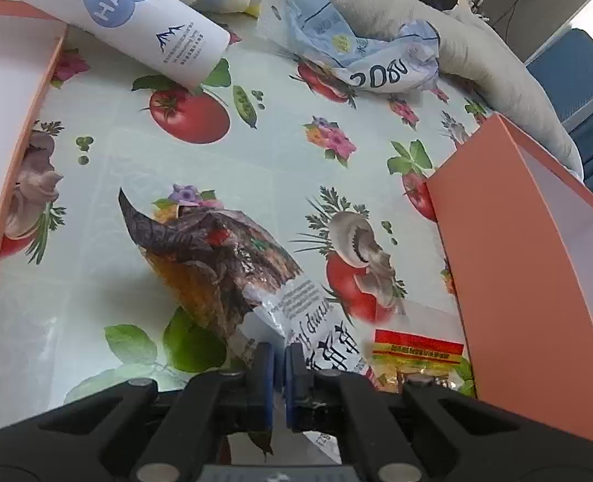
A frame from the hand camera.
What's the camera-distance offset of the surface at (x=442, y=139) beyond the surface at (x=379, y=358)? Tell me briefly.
Depth difference is 25.8 centimeters.

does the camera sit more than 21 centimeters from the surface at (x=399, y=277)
yep

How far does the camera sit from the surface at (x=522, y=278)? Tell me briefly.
Roughly 29.0 centimeters.

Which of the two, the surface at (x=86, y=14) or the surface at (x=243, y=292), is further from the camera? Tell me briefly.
It's the surface at (x=86, y=14).

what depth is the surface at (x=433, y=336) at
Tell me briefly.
Looks like 31.4 centimeters.

